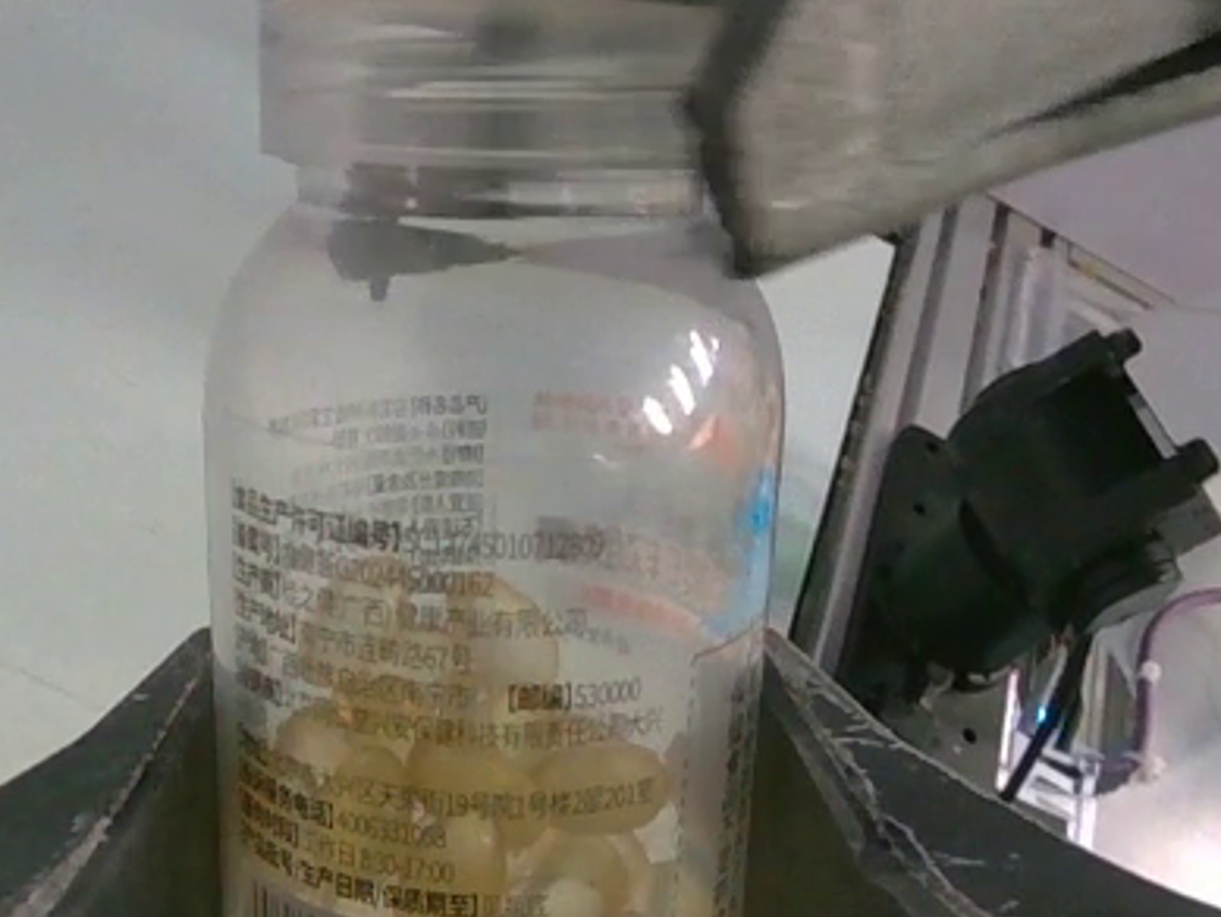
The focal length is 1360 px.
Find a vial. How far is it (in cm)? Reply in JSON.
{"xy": [494, 397], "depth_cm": 9.9}
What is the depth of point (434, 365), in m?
0.099
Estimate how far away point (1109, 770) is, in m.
0.553
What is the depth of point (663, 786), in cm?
10.8
